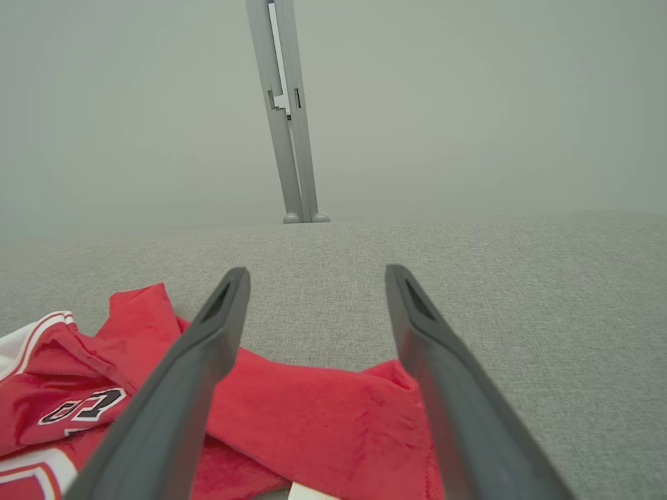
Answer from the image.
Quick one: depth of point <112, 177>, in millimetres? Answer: I'd say 775 millimetres.
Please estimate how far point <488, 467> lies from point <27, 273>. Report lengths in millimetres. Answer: Somewhere around 561 millimetres.
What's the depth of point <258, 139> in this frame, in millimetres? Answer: I'd say 703 millimetres.
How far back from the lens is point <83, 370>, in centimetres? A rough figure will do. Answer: I'd say 22 centimetres.
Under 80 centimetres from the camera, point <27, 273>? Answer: Yes.
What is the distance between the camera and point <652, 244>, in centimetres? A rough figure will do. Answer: Approximately 37 centimetres.
